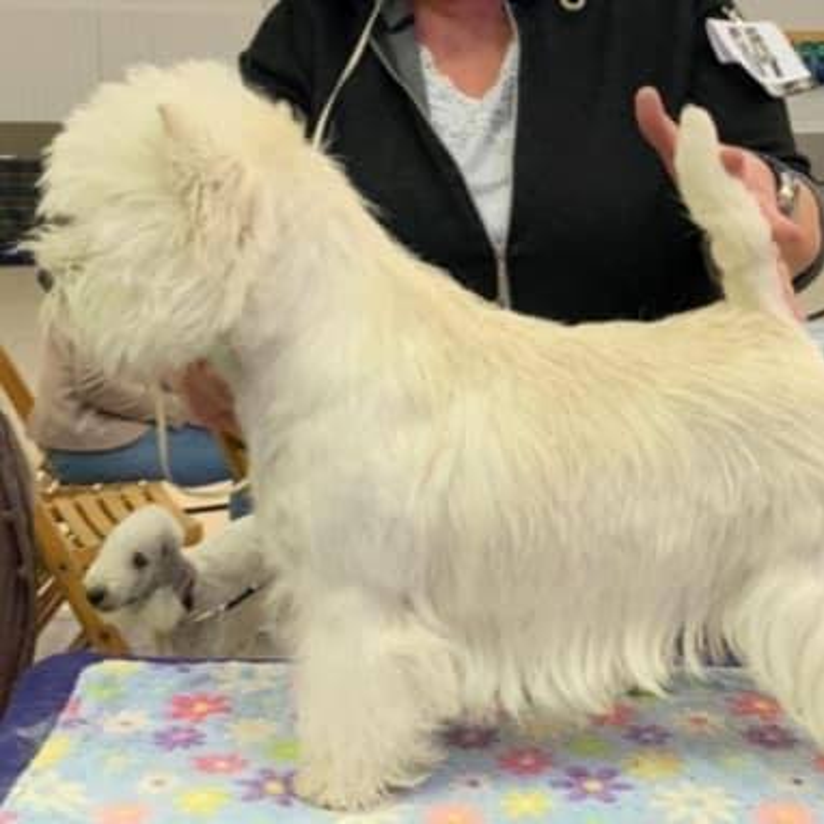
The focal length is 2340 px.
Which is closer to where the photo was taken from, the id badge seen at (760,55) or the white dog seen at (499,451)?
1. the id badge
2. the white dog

2. the white dog

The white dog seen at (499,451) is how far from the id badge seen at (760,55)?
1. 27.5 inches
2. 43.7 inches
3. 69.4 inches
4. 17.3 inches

4. 17.3 inches

